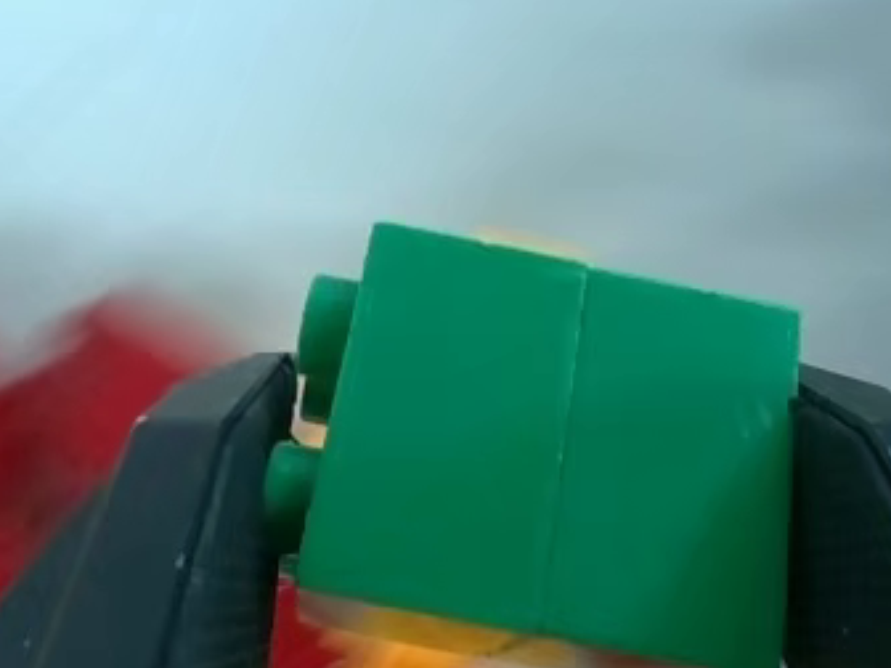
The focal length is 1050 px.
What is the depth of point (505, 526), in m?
0.084
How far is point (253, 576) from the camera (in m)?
0.082
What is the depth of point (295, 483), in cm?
8.7
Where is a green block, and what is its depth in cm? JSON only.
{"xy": [558, 454], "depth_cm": 8.7}
